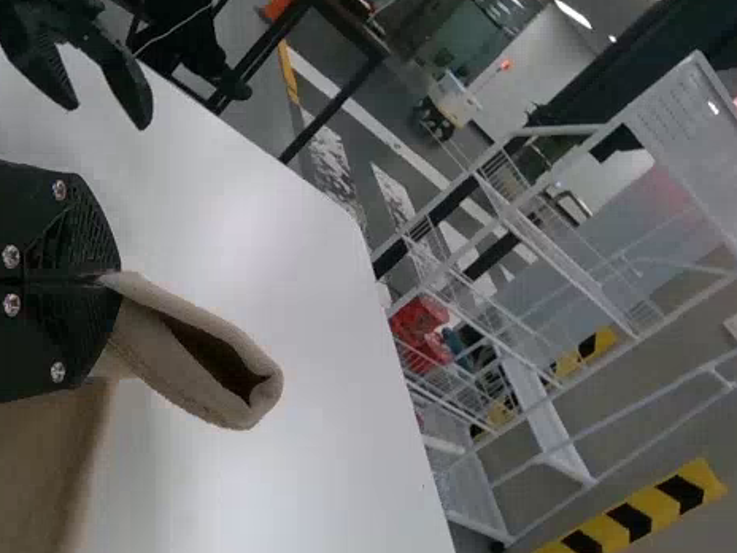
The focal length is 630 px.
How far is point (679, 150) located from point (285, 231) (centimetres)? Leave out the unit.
107.7
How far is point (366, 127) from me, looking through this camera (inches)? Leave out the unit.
223.3
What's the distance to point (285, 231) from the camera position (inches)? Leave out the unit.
33.9
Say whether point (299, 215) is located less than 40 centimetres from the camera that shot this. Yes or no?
No.
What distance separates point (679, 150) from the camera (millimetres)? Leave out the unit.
1498
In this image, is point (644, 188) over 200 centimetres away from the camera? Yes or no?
Yes.
